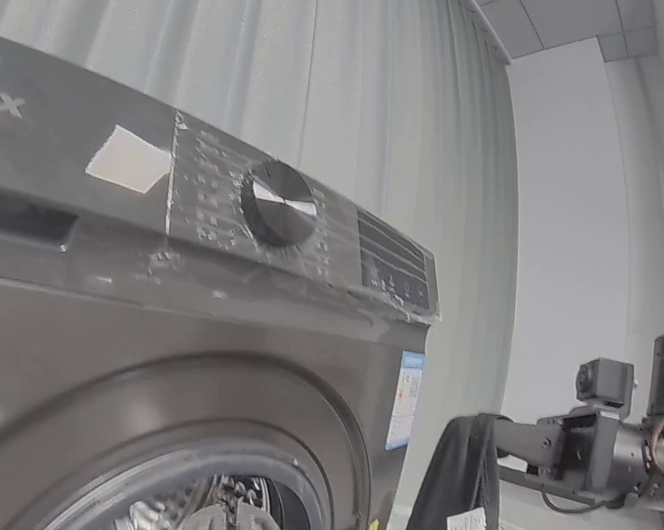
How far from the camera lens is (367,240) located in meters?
0.36

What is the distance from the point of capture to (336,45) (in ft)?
3.90

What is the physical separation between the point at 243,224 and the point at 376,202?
107.9 centimetres

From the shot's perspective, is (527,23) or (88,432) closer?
(88,432)

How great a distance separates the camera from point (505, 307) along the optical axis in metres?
2.29

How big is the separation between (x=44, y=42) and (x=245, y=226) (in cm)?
69.2

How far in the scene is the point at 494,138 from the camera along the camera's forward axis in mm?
2301

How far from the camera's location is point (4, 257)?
12.7 centimetres

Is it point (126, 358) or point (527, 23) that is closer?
point (126, 358)

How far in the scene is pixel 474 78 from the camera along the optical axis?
2.17 metres

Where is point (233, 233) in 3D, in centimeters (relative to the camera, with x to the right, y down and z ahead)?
(-5.8, -1.9, 22.5)

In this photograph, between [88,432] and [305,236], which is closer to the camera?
[88,432]

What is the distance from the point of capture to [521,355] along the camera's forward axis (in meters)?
2.32

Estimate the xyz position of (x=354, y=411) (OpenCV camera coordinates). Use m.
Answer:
(0.024, 0.134, 0.345)

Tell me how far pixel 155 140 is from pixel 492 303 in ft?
7.12

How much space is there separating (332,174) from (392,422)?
2.725 feet

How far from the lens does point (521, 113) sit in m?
2.67

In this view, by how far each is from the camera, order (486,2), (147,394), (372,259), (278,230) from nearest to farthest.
(147,394)
(278,230)
(372,259)
(486,2)

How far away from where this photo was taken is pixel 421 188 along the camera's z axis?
151.1 cm

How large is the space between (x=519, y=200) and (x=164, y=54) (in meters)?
2.42

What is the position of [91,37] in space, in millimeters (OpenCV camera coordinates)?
(-447, -481, 611)

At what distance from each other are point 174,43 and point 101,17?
17.3 centimetres

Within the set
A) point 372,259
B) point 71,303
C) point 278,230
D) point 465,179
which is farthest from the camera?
point 465,179
